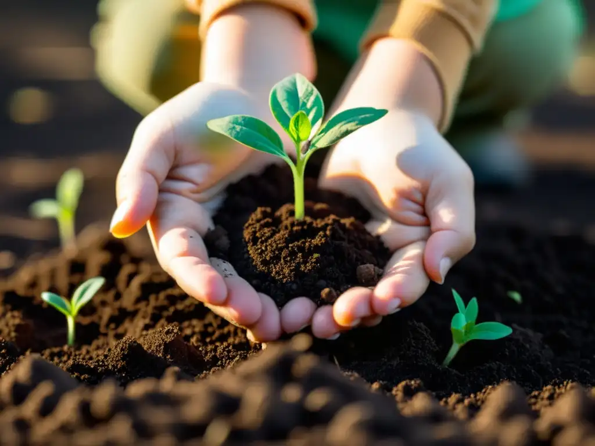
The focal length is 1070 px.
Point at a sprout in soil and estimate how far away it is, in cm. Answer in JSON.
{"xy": [297, 125], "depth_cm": 41.8}
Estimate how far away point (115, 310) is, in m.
0.471
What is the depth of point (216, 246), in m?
0.430
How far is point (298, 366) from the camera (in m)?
0.344
